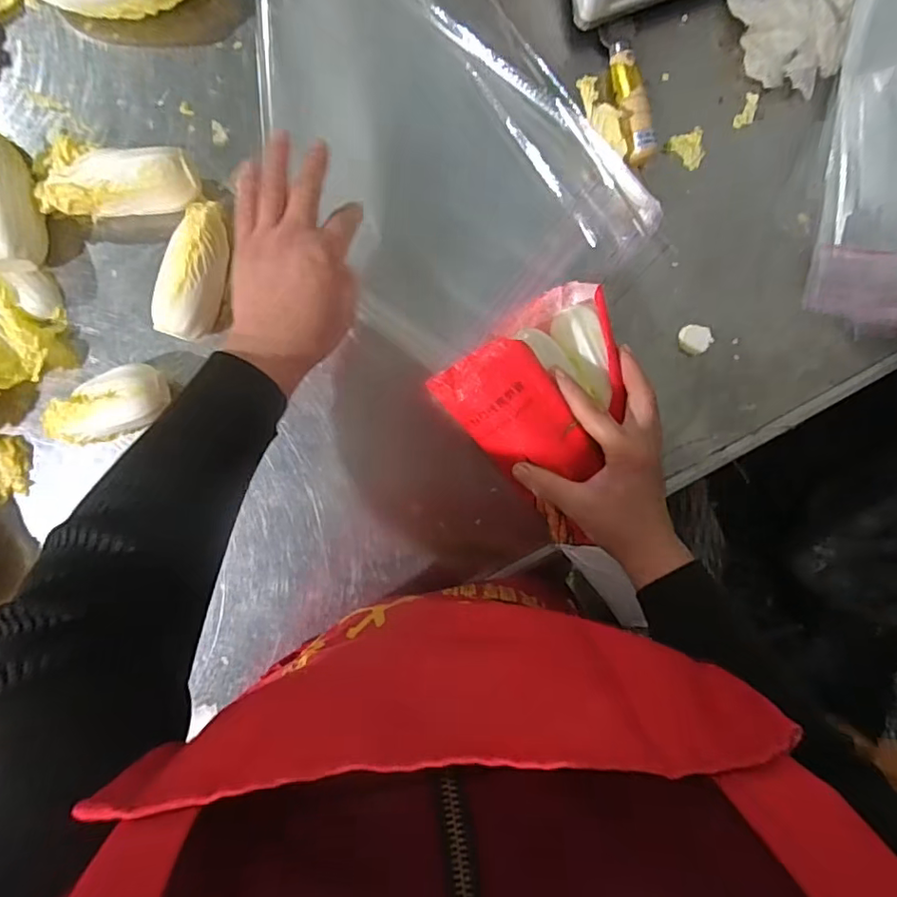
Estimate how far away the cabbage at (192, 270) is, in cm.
44.4
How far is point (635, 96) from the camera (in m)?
0.44
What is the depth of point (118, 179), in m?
0.41
